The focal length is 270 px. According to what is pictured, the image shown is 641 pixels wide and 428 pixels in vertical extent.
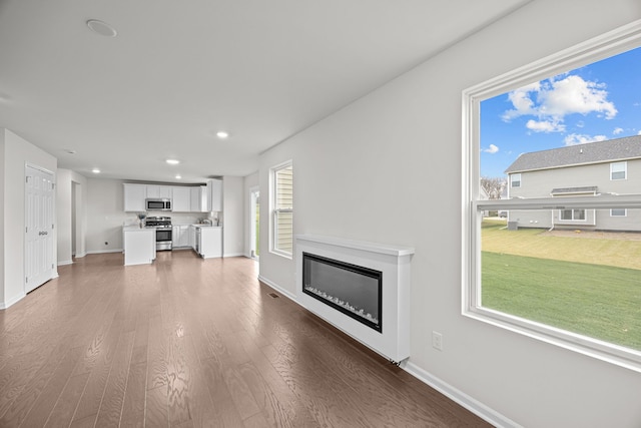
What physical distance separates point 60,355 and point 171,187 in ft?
25.2

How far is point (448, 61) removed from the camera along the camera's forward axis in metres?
1.93

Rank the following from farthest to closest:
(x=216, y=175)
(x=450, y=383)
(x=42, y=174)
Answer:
(x=216, y=175) > (x=42, y=174) > (x=450, y=383)

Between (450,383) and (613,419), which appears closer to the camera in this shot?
(613,419)

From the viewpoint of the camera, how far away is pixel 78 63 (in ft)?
6.84

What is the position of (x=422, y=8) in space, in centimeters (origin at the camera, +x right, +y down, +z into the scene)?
(59, -119, 156)

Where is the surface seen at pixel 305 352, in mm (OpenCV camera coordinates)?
(-137, 1303, 2549)

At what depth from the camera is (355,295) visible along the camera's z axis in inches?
105

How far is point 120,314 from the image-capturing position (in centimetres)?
347

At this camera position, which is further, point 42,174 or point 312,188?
point 42,174

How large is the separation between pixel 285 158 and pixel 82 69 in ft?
8.32

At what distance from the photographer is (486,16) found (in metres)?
1.62

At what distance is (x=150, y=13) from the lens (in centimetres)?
157

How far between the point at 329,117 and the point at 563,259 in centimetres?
256

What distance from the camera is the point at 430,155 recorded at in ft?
6.73

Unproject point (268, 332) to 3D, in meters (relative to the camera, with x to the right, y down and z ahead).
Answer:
(-0.57, 1.30, 2.98)

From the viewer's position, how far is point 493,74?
5.55 feet

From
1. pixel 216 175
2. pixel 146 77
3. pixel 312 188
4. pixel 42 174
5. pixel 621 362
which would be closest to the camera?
pixel 621 362

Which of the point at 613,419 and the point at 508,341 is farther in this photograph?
the point at 508,341

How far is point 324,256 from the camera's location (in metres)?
3.06

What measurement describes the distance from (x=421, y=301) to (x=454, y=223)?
675 millimetres

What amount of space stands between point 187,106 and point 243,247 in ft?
19.5

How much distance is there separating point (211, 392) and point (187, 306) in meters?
2.11
